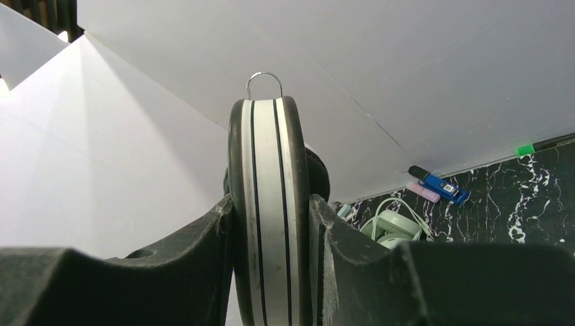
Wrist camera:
Work out how much farther the spot at (223, 99) lies from the camera than the spot at (265, 37) does. 0.223 m
Camera-wise, the spot at (298, 305) or the spot at (72, 227), which is closer? the spot at (298, 305)
Tell me which of the spot at (502, 53) and the spot at (321, 138) sits nearer to the lens. the spot at (502, 53)
Can you measure the spot at (102, 213) to the spot at (72, 227)? 0.065 m
